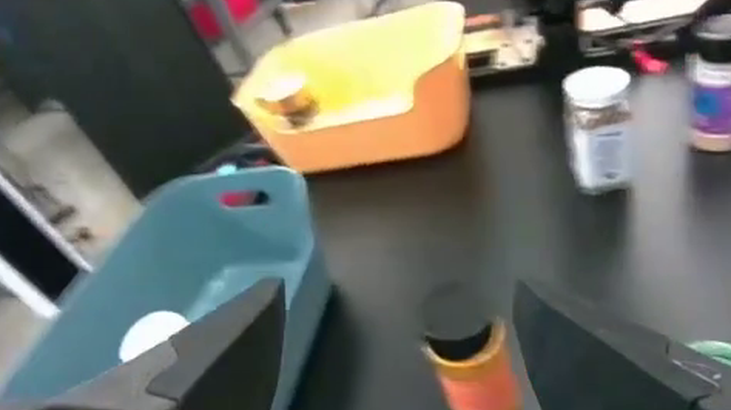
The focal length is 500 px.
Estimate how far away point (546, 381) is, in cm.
9.2
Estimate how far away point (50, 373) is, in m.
0.392
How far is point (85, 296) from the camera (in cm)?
42.8
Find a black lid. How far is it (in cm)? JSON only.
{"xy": [455, 315], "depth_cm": 28.5}
